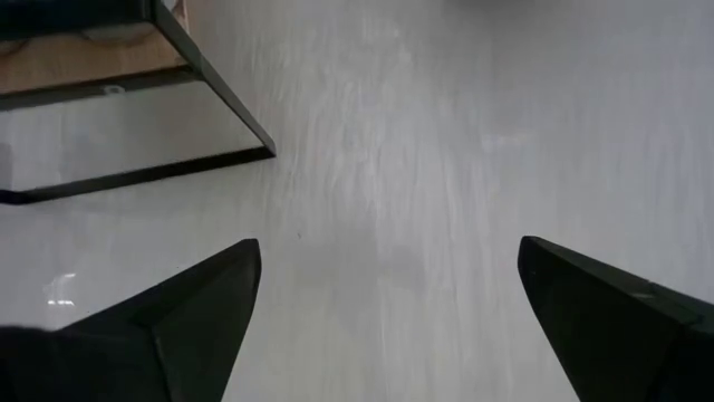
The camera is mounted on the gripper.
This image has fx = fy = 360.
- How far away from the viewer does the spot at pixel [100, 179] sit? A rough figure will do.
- 11 inches or so.
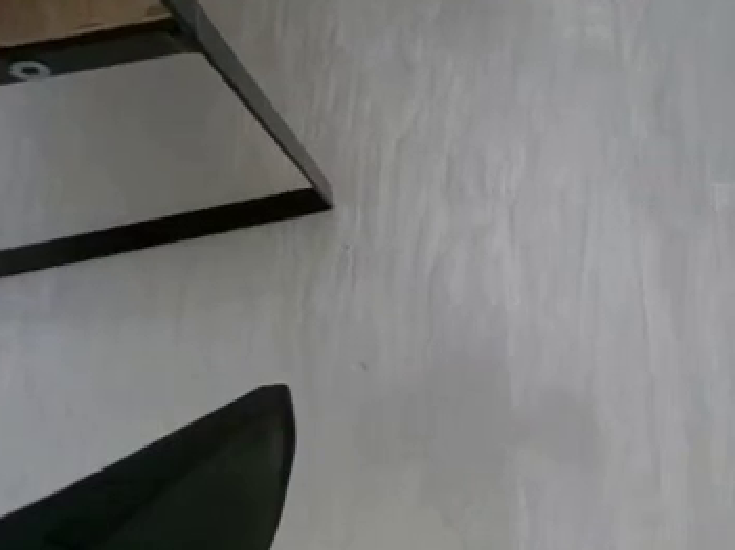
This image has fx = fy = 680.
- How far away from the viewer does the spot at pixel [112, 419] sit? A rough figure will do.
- 11 inches or so.
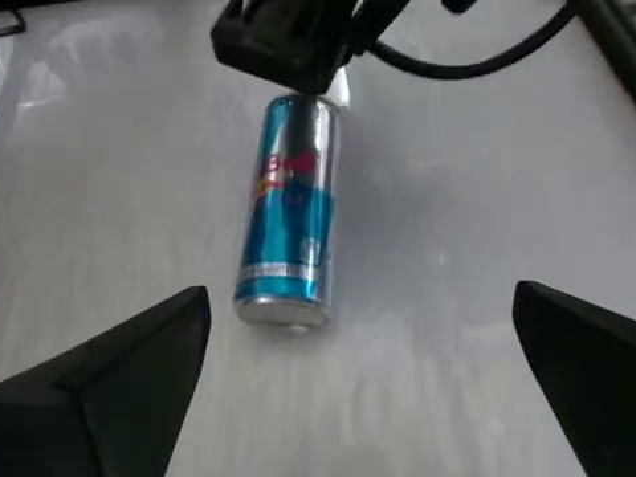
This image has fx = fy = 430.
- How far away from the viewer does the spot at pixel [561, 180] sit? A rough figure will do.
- 11 inches or so.
